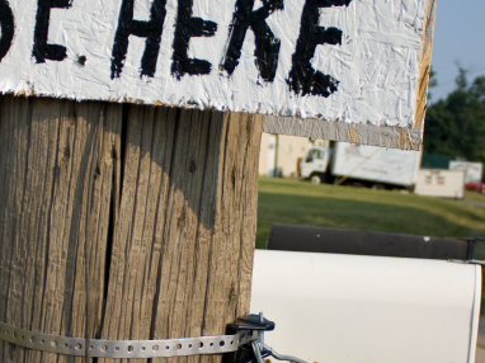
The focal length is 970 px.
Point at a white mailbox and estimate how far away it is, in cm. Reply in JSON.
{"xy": [370, 311], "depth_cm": 187.5}
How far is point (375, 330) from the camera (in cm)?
187.5
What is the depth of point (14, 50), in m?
1.00
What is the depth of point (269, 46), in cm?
95.3
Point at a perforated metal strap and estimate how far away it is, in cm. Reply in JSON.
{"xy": [116, 347], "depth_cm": 102.3}
